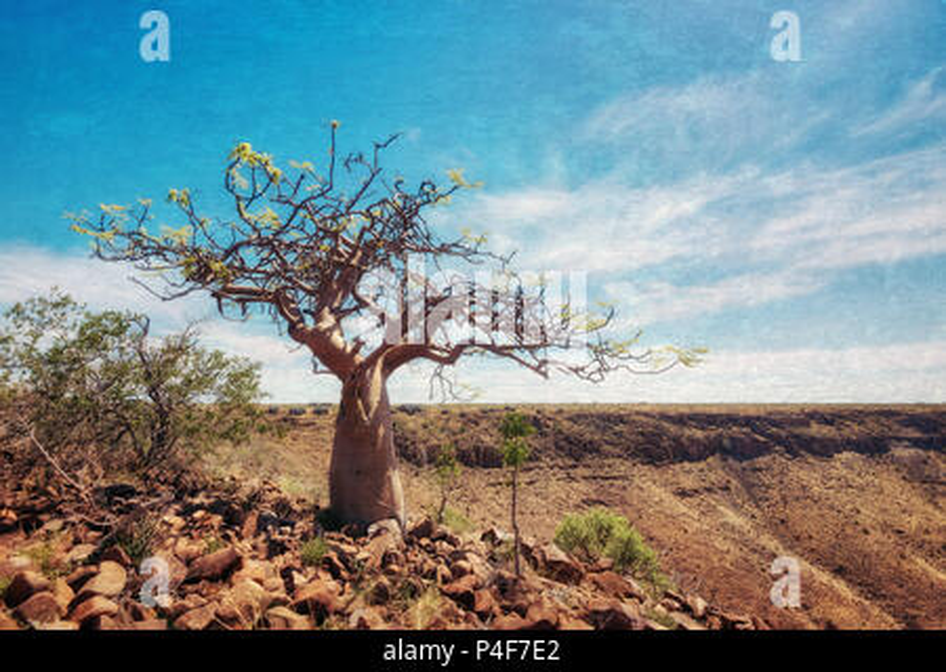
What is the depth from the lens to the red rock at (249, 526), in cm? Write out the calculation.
Edges: (252, 510), (247, 538)
Physical size parallel to the image plane ≈ 31.2 cm
Size in the image = √((252 − 247)² + (538 − 510)²) = 28 px
Focal length ≈ 430 px
Depth = focal length × physical size / size in the image = 430 × 31.2 / 28 = 479.1 cm
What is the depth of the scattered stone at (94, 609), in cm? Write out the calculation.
Edges: (70, 618), (118, 603)
Physical size parallel to the image plane ≈ 31.0 cm
Size in the image = √((118 − 70)² + (618 − 603)²) = 50 px
Depth = focal length × physical size / size in the image = 430 × 31.0 / 50 = 266.6 cm
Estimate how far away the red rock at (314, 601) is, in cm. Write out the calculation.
Edges: (293, 597), (339, 597)
Physical size parallel to the image plane ≈ 33.2 cm
Size in the image = 339 − 293 = 46 px
Depth = focal length × physical size / size in the image = 430 × 33.2 / 46 = 310.3 cm
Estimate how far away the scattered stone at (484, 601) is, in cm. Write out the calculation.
Edges: (486, 588), (486, 618)
Physical size parallel to the image plane ≈ 24.4 cm
Size in the image = 618 − 588 = 30 px
Depth = focal length × physical size / size in the image = 430 × 24.4 / 30 = 349.7 cm
